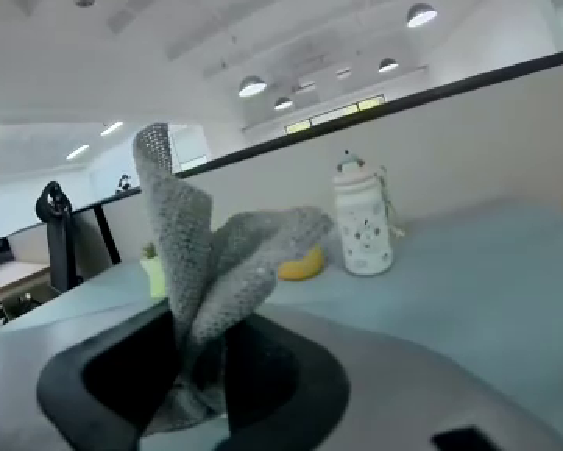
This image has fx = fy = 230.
i need the depth for the spot at (31, 47)
A: 1.09 m
B: 0.57 m
A
Could you estimate how far the spot at (334, 105) is from the camera?
A: 11.64 m
B: 5.57 m
B
Estimate the distance from the camera to the spot at (187, 150).
A: 2.28 m
B: 1.04 m
C: 0.47 m
D: 5.01 m
D
Find the real distance, not the image one, between the spot at (334, 105) and the spot at (395, 14).
A: 2.49 m
B: 11.87 m
C: 5.44 m
A
